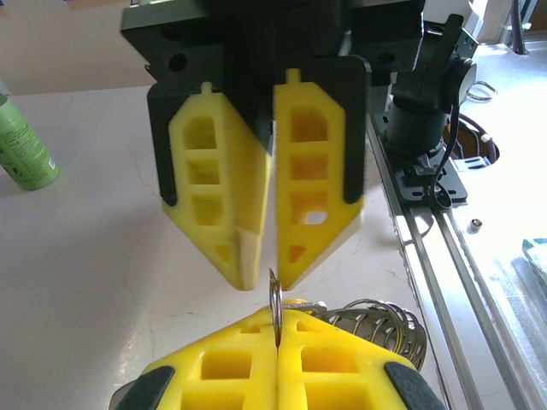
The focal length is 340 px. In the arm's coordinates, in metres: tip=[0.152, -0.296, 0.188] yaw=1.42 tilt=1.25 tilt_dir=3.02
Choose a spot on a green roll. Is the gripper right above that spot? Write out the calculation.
Green roll: pixel (26, 160)
Going straight down, the gripper lands: below the picture
Gap right in the picture ≈ -0.312 m
Gap up in the picture ≈ 0.279 m
Picture right, in the arm's axes = (cos(yaw), sin(yaw)) = (cos(1.42), sin(1.42)) = (0.150, 0.989)
Picture up, in the arm's axes = (-sin(yaw), cos(yaw)) = (-0.989, 0.150)
Move = gap right × picture right + gap up × picture up = -0.312 × (0.150, 0.989) + 0.279 × (-0.989, 0.150) = (-0.323, -0.267) m
Target = tip + move = (0.152, -0.296) + (-0.323, -0.267) = (-0.171, -0.563) m
Distance to move = √((-0.323)² + (-0.267)²) = 0.419 m
Lined up (within 0.02 m)? 0.419 ≥ 0.02, so no
